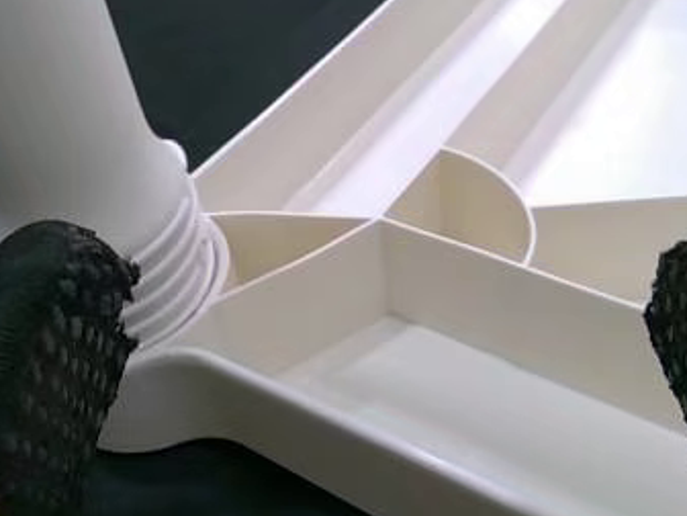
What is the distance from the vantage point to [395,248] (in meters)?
0.212

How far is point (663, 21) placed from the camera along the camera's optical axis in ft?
1.072

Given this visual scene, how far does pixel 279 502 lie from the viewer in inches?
7.45

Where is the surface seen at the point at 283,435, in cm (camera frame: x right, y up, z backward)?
(-1.4, -4.0, -18.9)

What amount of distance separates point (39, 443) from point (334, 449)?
4.57 inches

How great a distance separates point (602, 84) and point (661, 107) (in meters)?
0.023

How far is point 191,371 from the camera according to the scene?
0.192 m

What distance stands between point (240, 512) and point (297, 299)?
5.3 centimetres

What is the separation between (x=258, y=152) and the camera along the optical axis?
245 mm

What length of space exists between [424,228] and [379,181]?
1.61 inches

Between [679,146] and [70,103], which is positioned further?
[679,146]

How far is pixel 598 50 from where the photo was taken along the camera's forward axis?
0.314 meters

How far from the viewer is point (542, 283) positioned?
194mm

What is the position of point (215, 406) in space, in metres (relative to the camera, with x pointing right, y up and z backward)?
(-0.030, -0.035, -0.195)

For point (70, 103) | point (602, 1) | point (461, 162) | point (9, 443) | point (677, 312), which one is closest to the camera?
point (9, 443)

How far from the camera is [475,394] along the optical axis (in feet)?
0.676

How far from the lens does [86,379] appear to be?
7.8 cm

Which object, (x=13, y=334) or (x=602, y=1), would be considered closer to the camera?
(x=13, y=334)

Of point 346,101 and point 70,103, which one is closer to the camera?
point 70,103

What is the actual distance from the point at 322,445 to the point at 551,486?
51 millimetres

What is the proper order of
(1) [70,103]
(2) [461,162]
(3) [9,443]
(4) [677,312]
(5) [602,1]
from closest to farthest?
1. (3) [9,443]
2. (4) [677,312]
3. (1) [70,103]
4. (2) [461,162]
5. (5) [602,1]

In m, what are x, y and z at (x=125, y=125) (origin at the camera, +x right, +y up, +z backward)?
(-0.049, 0.030, -0.183)

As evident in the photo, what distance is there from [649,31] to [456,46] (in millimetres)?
75
